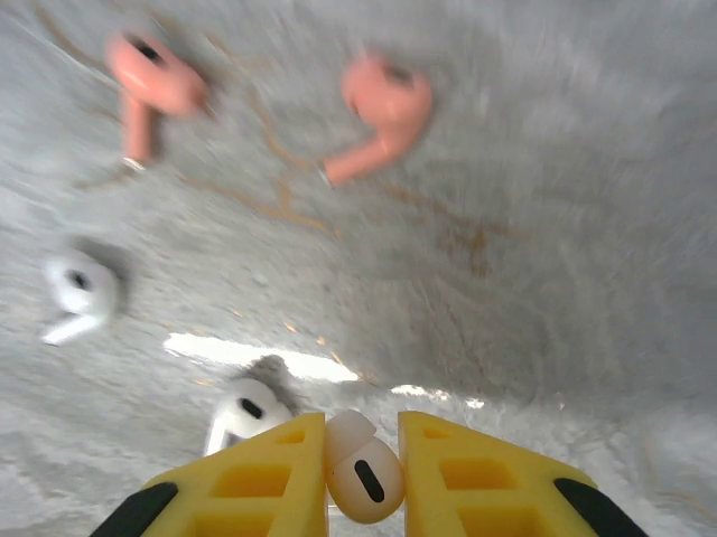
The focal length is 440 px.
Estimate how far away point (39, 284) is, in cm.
13.7
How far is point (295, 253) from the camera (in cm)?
11.9
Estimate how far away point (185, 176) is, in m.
0.121
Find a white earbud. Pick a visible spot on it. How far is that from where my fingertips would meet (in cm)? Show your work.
Where the fingertips would meet: pixel (364, 434), depth: about 9.3 cm
White earbud: pixel (364, 480), depth: about 8.1 cm
Forward = object depth - fingertip depth = 8.1 - 9.3 = -1.2 cm
Right of the fingertips: about 0.0 cm
Down from the fingertips: about 0.4 cm
Distance = sqrt(forward^2 + right^2 + down^2) = sqrt((-1.2)^2 + 0.0^2 + 0.4^2) = 1.3 cm
